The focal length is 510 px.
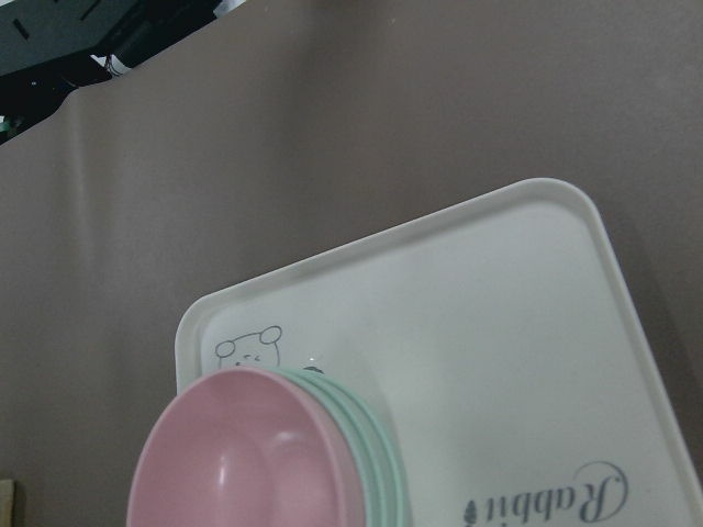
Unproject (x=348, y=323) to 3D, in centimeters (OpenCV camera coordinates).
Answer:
(-0.3, 4.1, 34.2)

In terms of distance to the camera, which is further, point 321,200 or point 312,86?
point 312,86

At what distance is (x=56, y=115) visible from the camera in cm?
56.2

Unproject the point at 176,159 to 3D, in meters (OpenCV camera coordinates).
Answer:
(-0.160, -0.093, 0.460)

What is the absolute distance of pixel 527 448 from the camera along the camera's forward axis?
0.905ft

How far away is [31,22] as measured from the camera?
0.579 meters

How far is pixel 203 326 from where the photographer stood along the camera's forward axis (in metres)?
0.396

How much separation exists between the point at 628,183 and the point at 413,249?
13.1 cm

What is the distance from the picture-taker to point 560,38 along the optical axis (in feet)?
1.072

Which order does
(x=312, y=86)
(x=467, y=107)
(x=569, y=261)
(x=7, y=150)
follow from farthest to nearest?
(x=7, y=150) > (x=312, y=86) > (x=467, y=107) > (x=569, y=261)

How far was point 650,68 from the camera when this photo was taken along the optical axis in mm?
297

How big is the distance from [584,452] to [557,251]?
10.9cm

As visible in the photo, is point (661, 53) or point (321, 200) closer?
point (661, 53)

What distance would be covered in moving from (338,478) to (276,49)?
0.355m

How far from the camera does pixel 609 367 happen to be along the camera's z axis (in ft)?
0.880

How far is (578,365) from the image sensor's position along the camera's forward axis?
27.5 centimetres

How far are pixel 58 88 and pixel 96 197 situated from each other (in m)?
0.207

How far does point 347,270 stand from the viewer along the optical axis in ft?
1.157

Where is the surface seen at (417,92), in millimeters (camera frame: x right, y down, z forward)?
(47, -121, 364)

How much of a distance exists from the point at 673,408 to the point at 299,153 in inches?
11.66

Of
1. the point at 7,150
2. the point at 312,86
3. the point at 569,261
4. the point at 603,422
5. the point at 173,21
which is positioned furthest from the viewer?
the point at 7,150

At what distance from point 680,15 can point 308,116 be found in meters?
0.254

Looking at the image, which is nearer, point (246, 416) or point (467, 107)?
point (246, 416)
